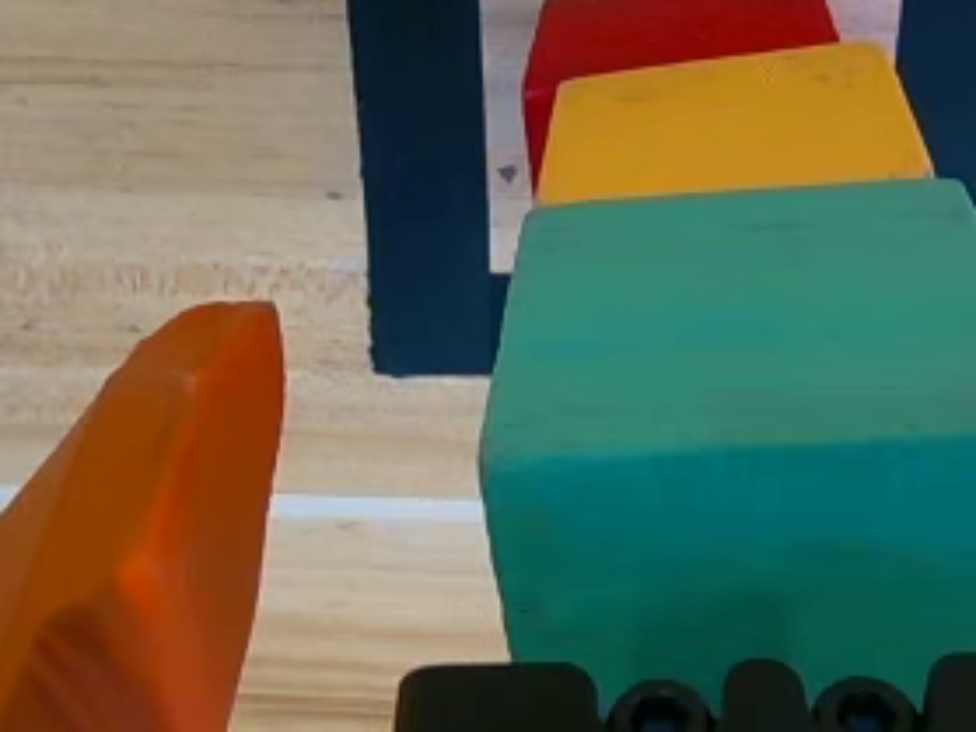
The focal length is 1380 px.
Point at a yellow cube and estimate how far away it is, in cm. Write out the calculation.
Position in the image: (816, 113)
Endpoints: (549, 135), (908, 108)
Size in pixels = √((908 - 549)² + (135 - 108)²) = 360 px
True size ≈ 3.8 cm
Distance = focal length × true size / size in pixels = 1380 × 3.8 / 360 = 14.6 cm
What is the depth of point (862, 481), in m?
0.10
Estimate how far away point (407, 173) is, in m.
0.22
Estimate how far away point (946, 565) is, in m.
0.11
